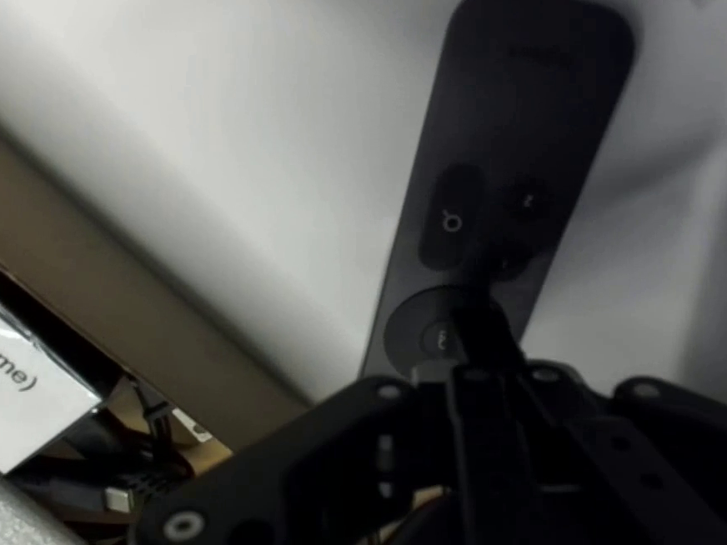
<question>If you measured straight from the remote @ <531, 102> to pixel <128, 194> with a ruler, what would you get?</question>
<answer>0.114 m</answer>
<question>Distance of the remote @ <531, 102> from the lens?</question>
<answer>0.158 m</answer>
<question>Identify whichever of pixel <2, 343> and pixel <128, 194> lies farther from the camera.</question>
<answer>pixel <128, 194></answer>
